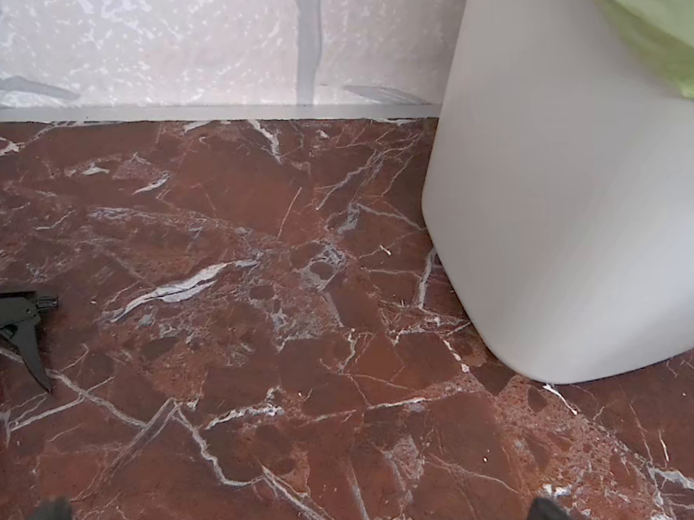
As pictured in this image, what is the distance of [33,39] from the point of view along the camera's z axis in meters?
0.464

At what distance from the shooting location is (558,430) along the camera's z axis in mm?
390

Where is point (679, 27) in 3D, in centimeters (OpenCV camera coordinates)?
(10.1, -6.8, 16.8)

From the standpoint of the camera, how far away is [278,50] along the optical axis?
514 millimetres

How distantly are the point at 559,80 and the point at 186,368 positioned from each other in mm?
297

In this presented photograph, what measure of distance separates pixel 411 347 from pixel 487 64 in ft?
0.660

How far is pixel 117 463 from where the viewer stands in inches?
13.37

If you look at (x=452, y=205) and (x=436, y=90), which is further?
(x=436, y=90)

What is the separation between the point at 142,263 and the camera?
0.421m

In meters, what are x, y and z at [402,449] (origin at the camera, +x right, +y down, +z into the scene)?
(0.036, 0.121, 0.369)

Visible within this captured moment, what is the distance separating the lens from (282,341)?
400 millimetres

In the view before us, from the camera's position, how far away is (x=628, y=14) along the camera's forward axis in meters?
0.186

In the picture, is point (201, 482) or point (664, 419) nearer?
point (201, 482)

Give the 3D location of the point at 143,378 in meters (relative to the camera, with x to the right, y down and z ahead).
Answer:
(-0.151, 0.081, 0.371)

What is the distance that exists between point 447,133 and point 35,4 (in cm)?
38.5

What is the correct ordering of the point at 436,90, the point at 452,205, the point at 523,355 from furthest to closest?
the point at 436,90 → the point at 452,205 → the point at 523,355

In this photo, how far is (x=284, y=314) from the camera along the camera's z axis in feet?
1.350

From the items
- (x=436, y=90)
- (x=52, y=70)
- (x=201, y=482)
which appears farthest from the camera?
(x=436, y=90)

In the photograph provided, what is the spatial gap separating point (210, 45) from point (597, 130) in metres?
0.391

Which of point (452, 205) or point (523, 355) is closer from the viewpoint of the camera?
point (523, 355)

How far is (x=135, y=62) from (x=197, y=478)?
380 mm

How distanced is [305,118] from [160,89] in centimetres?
15.9

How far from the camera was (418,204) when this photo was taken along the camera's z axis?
48.6 cm
